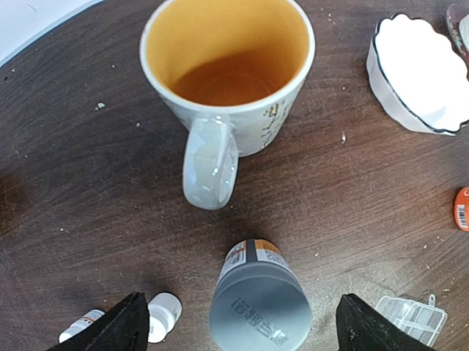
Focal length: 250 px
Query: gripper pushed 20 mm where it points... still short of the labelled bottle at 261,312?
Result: No
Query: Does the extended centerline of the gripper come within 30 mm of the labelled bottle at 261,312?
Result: Yes
